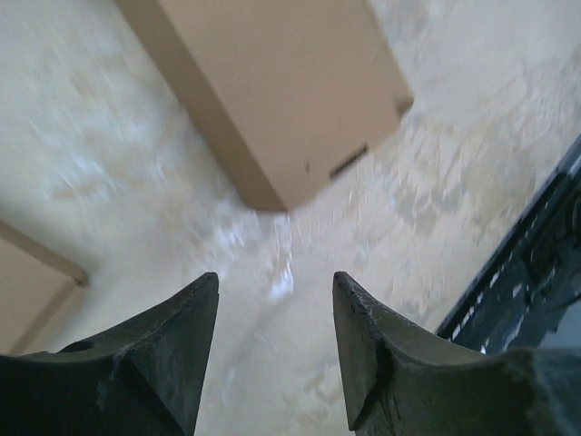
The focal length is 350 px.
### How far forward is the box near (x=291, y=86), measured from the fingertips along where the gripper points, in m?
0.084

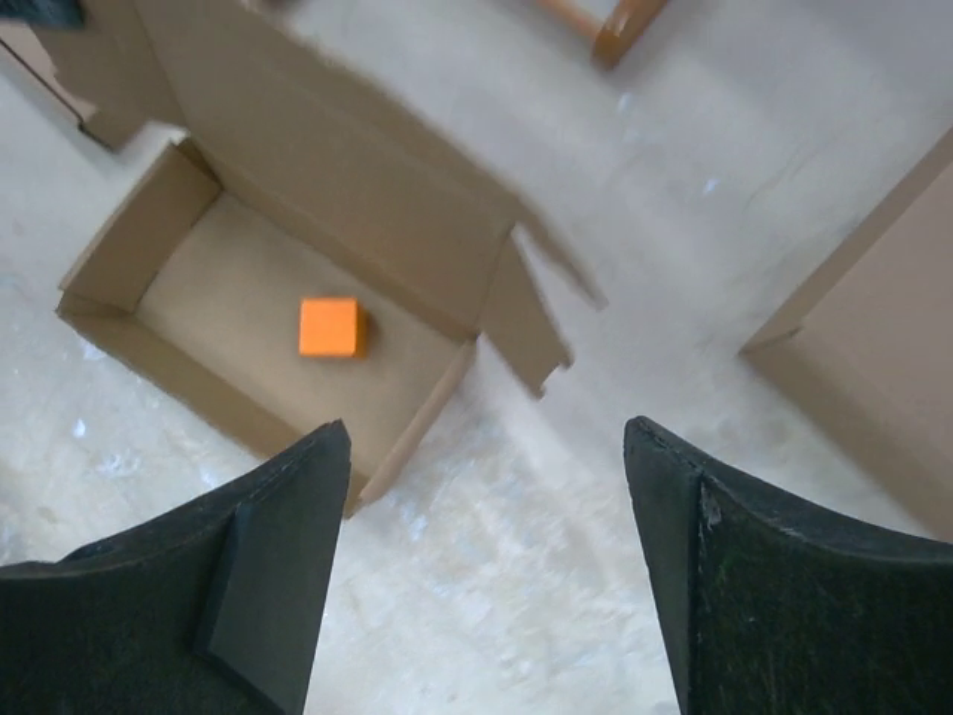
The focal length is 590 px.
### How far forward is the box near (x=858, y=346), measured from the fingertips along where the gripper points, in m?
0.085

